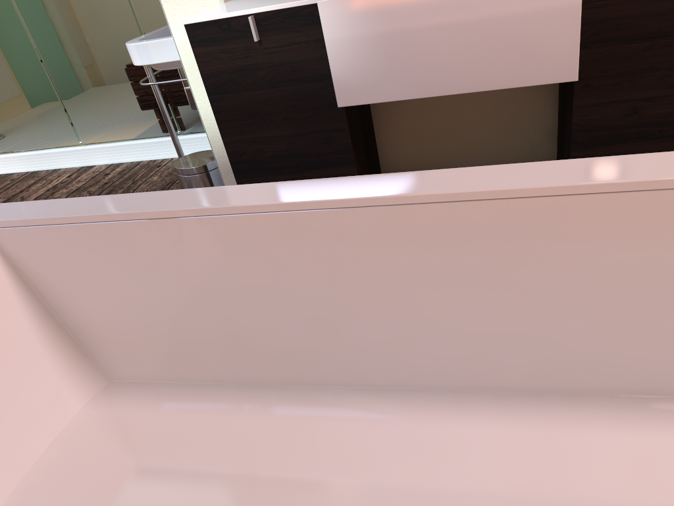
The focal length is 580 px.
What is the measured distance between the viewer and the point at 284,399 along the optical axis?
1.08m

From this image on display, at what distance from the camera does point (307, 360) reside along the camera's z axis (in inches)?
42.7

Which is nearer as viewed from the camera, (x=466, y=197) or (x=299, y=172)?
(x=466, y=197)

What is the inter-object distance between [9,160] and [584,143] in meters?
3.58

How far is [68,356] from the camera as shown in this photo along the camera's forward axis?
118cm

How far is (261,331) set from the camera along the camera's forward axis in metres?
1.08

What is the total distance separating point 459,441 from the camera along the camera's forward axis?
3.06 feet

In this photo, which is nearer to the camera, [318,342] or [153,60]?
[318,342]

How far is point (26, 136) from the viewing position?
3687 mm

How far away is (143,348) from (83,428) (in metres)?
0.18

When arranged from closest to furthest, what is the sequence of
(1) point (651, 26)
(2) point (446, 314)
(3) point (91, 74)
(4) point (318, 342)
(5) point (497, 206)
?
(5) point (497, 206), (2) point (446, 314), (4) point (318, 342), (1) point (651, 26), (3) point (91, 74)

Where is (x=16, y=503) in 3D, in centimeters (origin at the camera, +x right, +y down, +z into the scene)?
(-54, 38, 98)

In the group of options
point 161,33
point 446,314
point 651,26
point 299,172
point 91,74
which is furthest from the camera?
point 91,74

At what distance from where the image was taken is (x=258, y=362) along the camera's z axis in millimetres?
1113

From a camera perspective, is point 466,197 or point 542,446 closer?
point 466,197

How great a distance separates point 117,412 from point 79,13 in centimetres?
281

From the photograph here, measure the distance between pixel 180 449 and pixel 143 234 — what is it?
1.25ft

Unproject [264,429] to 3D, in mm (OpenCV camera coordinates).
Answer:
(-127, 270, 1027)

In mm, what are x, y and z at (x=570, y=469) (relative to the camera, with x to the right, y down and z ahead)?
(343, 283, 854)

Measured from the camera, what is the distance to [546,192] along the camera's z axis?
2.64ft

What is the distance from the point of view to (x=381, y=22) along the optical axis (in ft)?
4.84

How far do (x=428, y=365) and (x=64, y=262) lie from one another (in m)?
0.70

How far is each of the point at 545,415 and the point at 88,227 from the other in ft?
2.75
